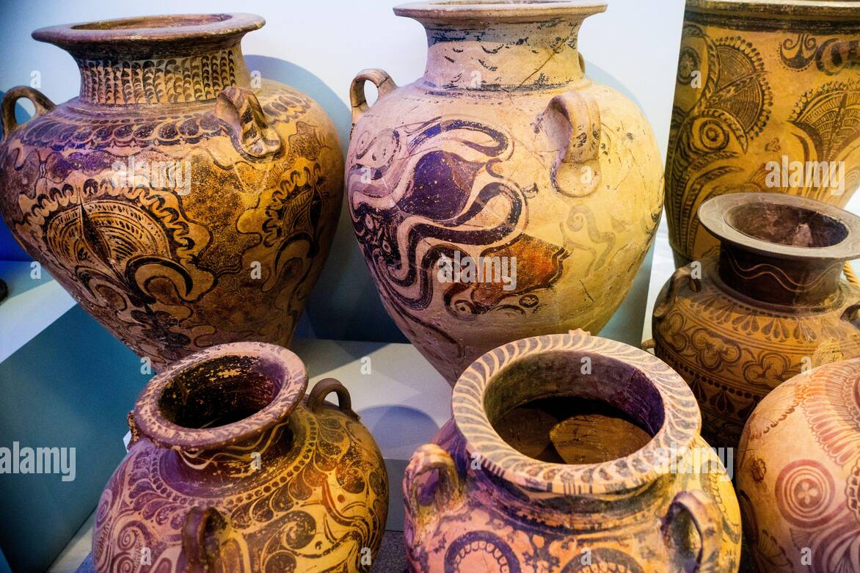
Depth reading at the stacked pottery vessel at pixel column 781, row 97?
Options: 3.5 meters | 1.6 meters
1.6 meters
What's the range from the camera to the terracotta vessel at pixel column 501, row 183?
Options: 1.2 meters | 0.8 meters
1.2 meters
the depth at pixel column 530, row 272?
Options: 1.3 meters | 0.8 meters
1.3 meters
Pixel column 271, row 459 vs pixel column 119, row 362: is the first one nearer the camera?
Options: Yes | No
Yes
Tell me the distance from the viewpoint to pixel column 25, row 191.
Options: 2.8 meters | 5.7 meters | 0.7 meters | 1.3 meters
1.3 meters
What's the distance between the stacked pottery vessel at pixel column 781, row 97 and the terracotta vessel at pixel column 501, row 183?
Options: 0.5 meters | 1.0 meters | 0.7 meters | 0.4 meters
0.7 meters
